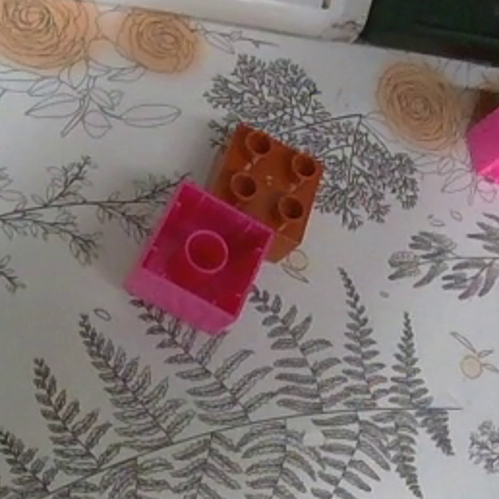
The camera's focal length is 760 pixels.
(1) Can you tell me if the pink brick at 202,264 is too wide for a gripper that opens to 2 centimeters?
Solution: yes
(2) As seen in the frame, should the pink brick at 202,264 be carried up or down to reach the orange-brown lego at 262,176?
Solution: up
